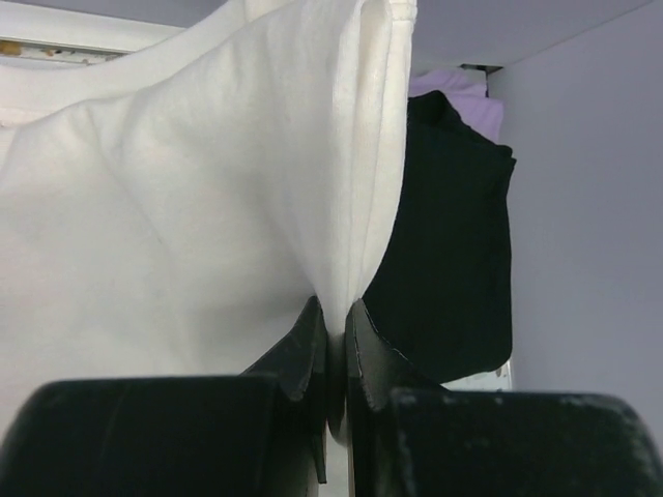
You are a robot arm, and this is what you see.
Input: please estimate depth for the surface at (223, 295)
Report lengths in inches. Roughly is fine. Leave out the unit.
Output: 7
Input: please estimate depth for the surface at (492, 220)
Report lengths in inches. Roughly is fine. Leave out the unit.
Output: 14
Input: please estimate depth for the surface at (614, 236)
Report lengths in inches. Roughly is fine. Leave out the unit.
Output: 15
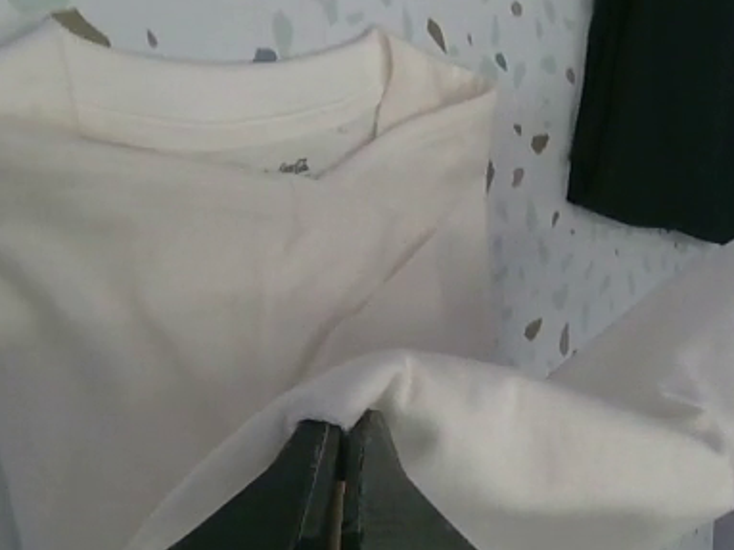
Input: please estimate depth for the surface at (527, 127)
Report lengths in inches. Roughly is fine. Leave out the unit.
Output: 16
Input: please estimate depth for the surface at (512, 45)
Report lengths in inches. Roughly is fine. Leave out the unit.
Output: 16
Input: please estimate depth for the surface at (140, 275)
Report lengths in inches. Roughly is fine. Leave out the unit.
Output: 10
